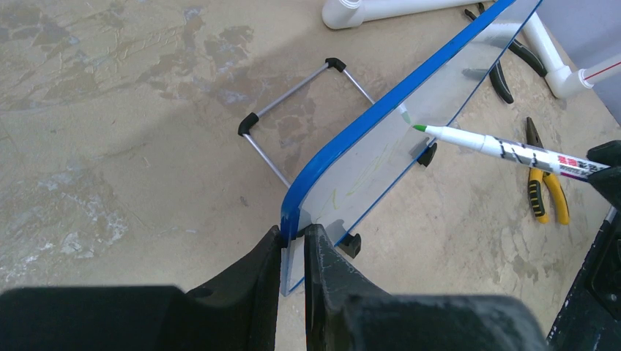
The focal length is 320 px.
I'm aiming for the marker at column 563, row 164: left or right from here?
right

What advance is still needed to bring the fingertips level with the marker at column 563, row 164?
Looks like 23 millimetres.

